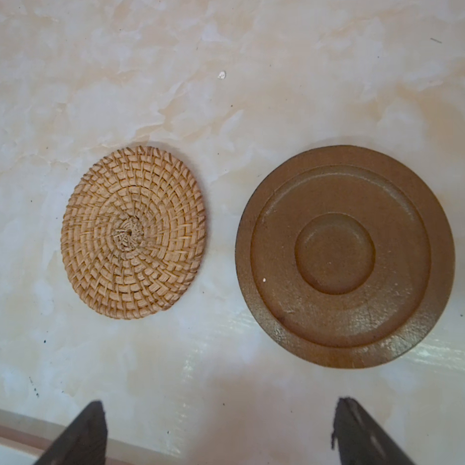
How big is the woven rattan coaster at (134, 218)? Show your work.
True size ~ 10.5 cm
Opposite edges: (133, 147), (133, 318)
Size in the image = 318 - 147 = 171 px
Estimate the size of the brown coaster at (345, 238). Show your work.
True size ~ 10.8 cm
Opposite edges: (296, 354), (394, 159)
Size in the image = sqrt((394 - 296)**2 + (354 - 159)**2) = 218 px
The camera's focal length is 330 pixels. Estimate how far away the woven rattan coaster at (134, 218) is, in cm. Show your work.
Distance = focal length * true size / size in the image = 330 * 10.5 / 171 = 20.3 cm
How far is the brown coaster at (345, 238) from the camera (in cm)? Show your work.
Distance = focal length * true size / size in the image = 330 * 10.8 / 218 = 16.3 cm
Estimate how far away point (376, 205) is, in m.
0.175
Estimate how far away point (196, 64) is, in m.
0.232
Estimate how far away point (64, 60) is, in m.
0.269
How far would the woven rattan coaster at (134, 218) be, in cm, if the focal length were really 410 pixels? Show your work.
Distance = focal length * true size / size in the image = 410 * 10.5 / 171 = 25.2 cm
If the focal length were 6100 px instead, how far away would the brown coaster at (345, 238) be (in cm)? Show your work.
Distance = focal length * true size / size in the image = 6100 * 10.8 / 218 = 302.2 cm
